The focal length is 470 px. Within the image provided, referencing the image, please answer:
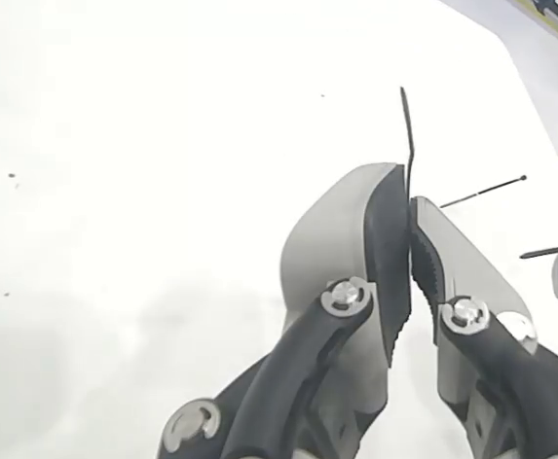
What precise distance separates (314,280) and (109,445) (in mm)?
136

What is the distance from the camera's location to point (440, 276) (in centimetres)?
9.4

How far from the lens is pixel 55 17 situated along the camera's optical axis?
0.845 ft

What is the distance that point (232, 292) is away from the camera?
246 mm

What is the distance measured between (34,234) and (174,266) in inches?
2.19

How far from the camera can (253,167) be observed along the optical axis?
282mm

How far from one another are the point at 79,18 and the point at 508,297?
0.266 m

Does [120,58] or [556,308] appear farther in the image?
[556,308]

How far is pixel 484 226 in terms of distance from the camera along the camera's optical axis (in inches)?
15.36

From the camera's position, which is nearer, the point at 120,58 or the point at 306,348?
the point at 306,348

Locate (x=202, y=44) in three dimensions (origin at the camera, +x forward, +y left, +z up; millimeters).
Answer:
(300, 47, 120)

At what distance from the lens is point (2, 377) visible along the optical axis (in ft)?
0.635

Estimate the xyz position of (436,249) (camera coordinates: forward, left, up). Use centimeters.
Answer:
(10.0, -3.7, -0.5)

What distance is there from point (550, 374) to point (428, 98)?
404mm

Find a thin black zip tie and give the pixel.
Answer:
(412, 152)

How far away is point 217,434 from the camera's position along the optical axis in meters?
0.080

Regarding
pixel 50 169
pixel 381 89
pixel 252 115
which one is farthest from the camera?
pixel 381 89

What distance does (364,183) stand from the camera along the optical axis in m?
0.105
